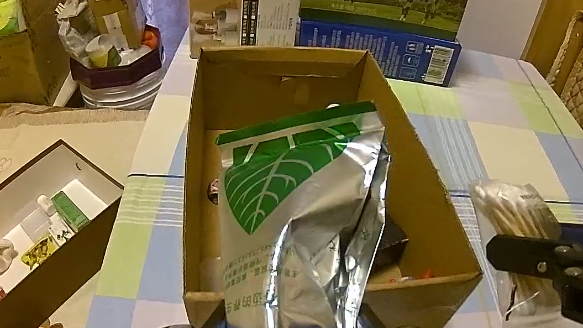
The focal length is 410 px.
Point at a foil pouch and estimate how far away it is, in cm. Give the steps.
Pixel: (303, 181)
Edge pixels: (222, 275), (370, 269)
Size in pixels = √((370 − 222)² + (275 − 269)²) = 148 px
Actual size ≈ 5.2 cm
Distance from the camera = focal length × actual size / size in pixels = 410 × 5.2 / 148 = 14.4 cm
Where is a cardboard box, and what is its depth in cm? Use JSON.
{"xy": [235, 6], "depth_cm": 60.6}
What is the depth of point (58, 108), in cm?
100.1
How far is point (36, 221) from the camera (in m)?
0.73
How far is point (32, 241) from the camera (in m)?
0.71
